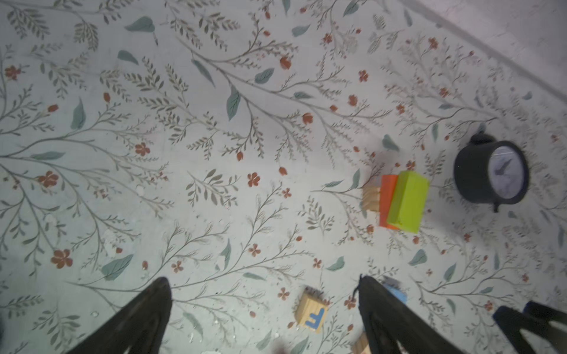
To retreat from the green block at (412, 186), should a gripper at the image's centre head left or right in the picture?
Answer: left
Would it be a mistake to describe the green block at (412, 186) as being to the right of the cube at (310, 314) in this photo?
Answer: no
